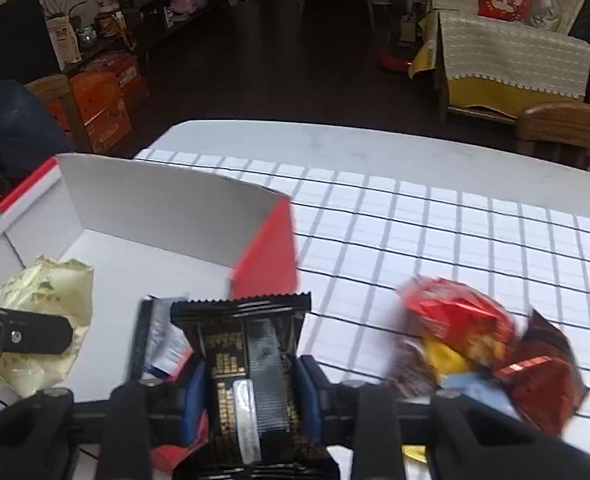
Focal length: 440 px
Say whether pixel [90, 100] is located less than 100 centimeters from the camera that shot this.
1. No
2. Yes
1. No

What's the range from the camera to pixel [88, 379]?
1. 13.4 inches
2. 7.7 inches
1. 13.4 inches

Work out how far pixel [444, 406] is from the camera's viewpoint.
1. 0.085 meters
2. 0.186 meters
1. 0.085 meters

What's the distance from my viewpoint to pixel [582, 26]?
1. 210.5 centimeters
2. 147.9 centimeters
2. 147.9 centimeters

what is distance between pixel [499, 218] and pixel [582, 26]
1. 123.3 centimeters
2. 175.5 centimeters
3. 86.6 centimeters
2. 175.5 centimeters

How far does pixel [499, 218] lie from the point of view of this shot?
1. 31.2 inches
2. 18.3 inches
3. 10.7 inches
2. 18.3 inches

